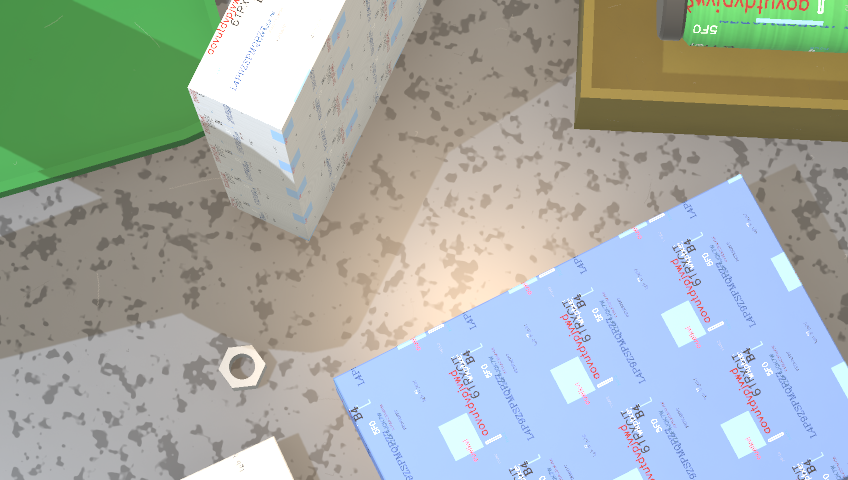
The camera depth at pixel (390, 473) is 1.45 meters.
The nut seen at (237, 354) is at a depth of 1.51 meters.
In camera coordinates, pixel (273, 338) has a depth of 1.53 meters.
Seen from the camera, pixel (383, 33) lies at a depth of 1.46 meters.
Pixel (283, 470) has a depth from the camera of 1.48 meters.
The straight-line distance between the nut seen at (237, 354) and pixel (428, 159) is 0.18 meters.
